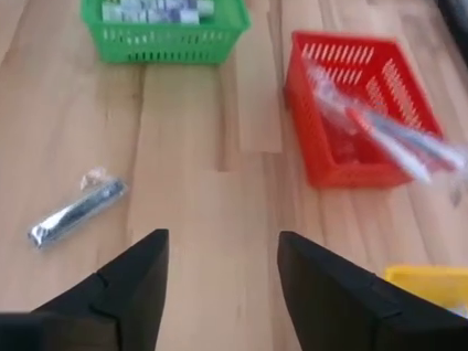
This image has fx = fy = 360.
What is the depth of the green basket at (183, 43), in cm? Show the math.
Physical span ≈ 14.7 cm
Edge pixels: (86, 22), (250, 22)
Span in pixels = 250 − 86 = 164 px
Distance = focal length × physical span / span in pixels = 360 × 14.7 / 164 = 32.3 cm
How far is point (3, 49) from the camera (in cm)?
35.0
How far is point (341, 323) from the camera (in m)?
0.069
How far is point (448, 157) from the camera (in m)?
0.278
